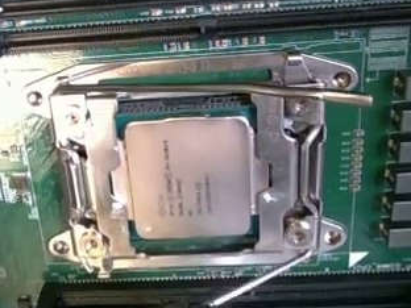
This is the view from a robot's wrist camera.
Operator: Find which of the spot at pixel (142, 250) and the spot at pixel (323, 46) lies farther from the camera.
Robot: the spot at pixel (142, 250)
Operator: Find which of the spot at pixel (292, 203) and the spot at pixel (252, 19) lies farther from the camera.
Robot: the spot at pixel (292, 203)
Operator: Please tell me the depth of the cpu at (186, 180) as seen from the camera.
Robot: approx. 0.166 meters
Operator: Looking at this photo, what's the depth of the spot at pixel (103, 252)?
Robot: approx. 0.180 meters
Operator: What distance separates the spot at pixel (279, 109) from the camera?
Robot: approx. 0.159 meters
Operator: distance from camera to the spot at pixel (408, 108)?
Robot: approx. 0.161 meters
